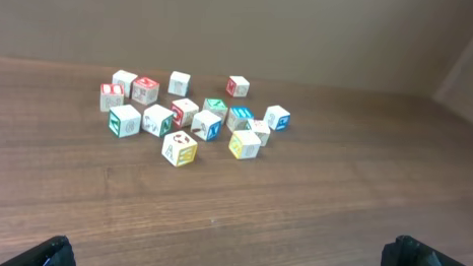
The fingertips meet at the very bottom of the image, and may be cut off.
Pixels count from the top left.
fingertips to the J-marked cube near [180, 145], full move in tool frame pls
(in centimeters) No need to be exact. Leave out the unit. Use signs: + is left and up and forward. [7, -11, 28]
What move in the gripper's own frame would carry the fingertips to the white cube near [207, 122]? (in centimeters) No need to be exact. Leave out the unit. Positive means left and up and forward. [4, -11, 35]
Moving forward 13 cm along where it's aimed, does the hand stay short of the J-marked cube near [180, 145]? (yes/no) Yes.
